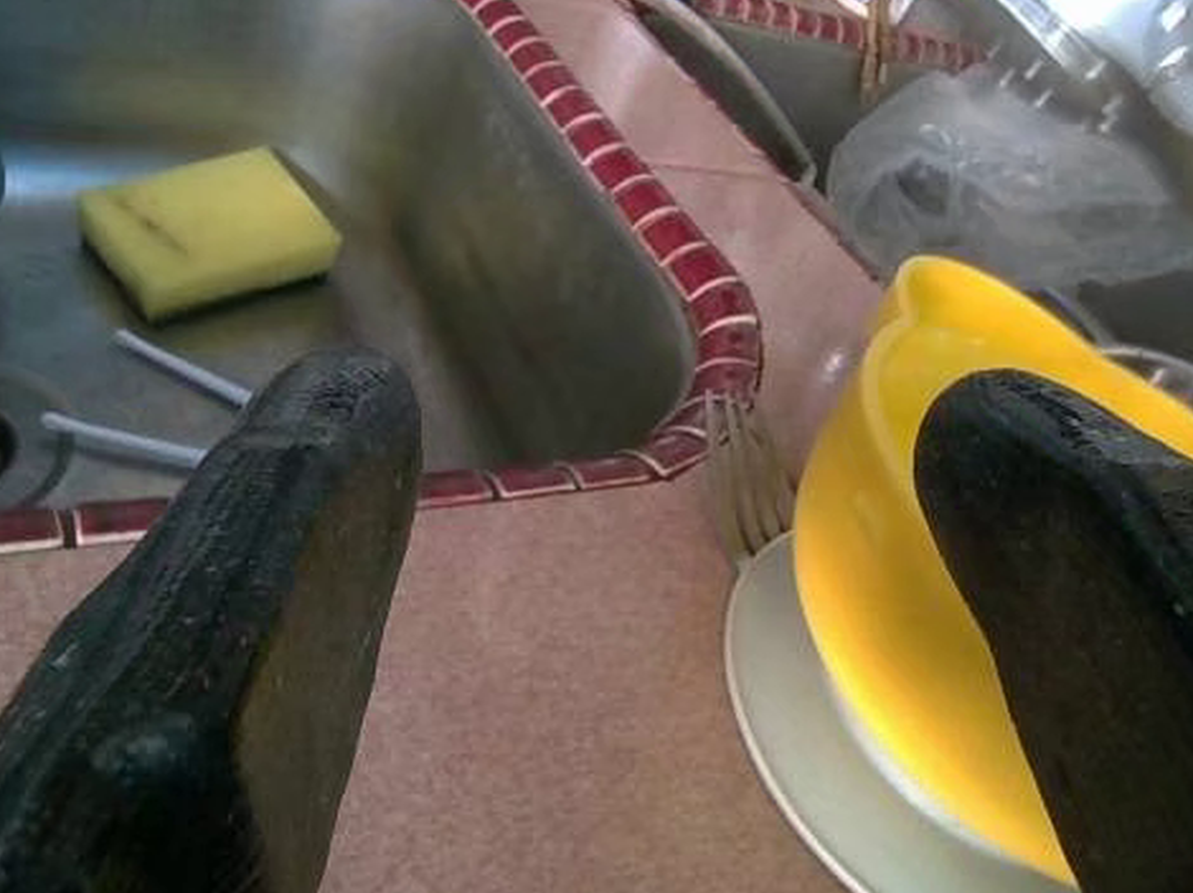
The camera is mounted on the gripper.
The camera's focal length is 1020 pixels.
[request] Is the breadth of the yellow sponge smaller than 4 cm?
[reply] No
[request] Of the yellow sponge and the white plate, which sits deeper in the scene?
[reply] The yellow sponge
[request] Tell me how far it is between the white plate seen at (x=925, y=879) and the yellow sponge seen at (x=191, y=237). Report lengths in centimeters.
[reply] 37.4 cm
